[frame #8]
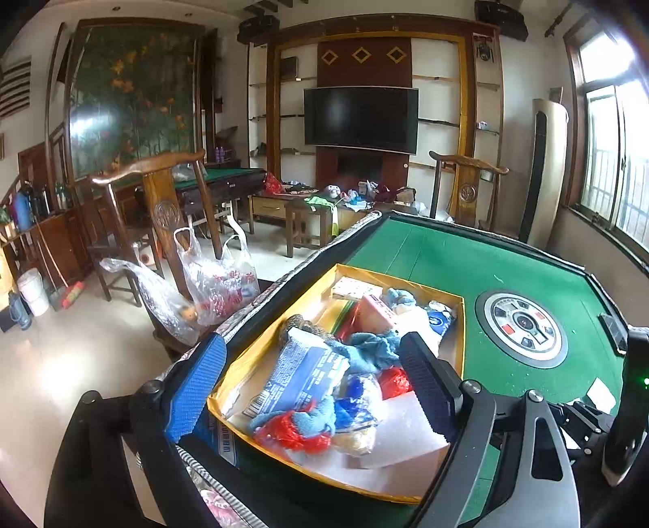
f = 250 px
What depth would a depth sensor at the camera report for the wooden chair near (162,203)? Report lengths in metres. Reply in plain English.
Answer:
It's about 0.654 m away.
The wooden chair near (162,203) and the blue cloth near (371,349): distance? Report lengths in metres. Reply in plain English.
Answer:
Around 0.718 m.
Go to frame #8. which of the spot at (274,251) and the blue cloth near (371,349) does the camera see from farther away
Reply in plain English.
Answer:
The spot at (274,251) is further away.
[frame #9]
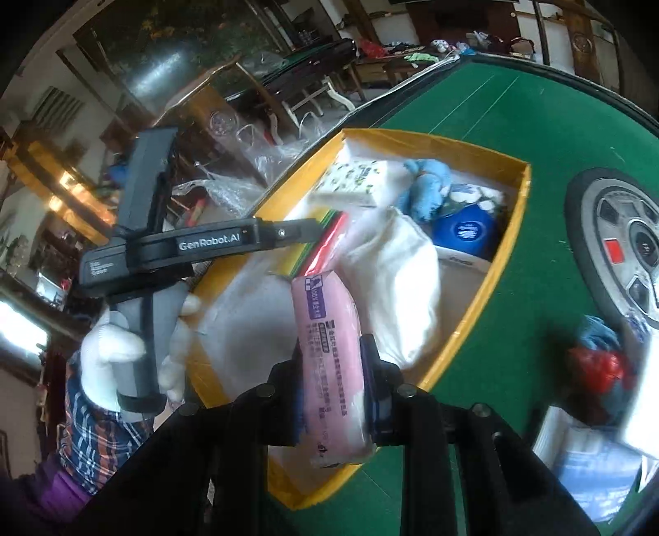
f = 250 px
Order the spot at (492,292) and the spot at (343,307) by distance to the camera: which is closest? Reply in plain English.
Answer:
It looks like the spot at (343,307) is nearer.
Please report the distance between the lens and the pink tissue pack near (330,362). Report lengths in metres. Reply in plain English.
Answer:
0.090 m from the camera.
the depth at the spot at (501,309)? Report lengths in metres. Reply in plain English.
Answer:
I'd estimate 0.140 m.
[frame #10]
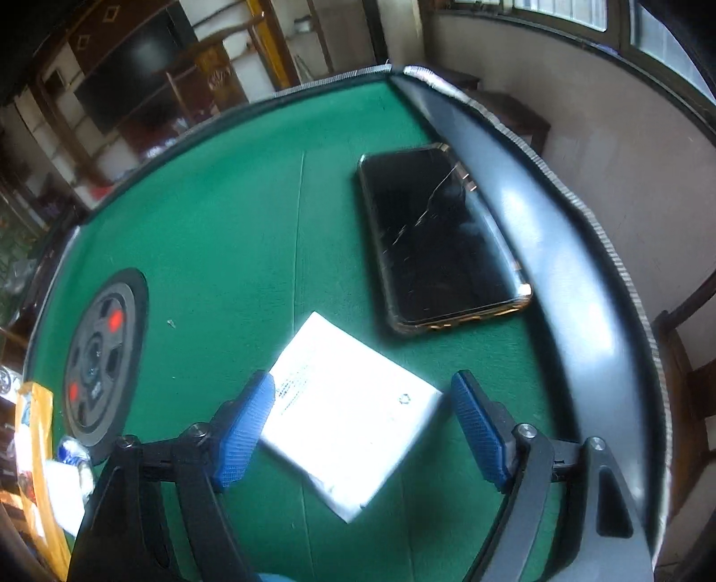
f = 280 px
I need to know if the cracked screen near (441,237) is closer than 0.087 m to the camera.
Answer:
No.
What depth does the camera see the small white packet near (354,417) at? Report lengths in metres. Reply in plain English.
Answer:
Roughly 0.114 m from the viewpoint.
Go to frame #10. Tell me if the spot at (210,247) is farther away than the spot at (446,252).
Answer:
Yes.
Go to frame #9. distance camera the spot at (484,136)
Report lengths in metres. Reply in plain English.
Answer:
The depth is 0.215 m.
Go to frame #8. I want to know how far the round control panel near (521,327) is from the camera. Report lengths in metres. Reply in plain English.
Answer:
0.317 m from the camera.
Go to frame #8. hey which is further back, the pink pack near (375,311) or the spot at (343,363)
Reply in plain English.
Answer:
The pink pack near (375,311).
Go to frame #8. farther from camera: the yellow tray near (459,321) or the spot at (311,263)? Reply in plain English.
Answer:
The spot at (311,263), by depth.
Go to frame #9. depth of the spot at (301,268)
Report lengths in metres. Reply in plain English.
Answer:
It's about 0.201 m away.
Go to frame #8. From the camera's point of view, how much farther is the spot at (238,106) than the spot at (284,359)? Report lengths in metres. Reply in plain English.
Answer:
2.434 m more distance.
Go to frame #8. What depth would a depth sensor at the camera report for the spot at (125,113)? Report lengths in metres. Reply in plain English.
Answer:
Approximately 1.715 m.
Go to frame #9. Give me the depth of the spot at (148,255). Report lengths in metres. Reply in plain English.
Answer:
Estimated at 0.093 m.
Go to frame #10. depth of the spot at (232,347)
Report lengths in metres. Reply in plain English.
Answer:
0.151 m, roughly.
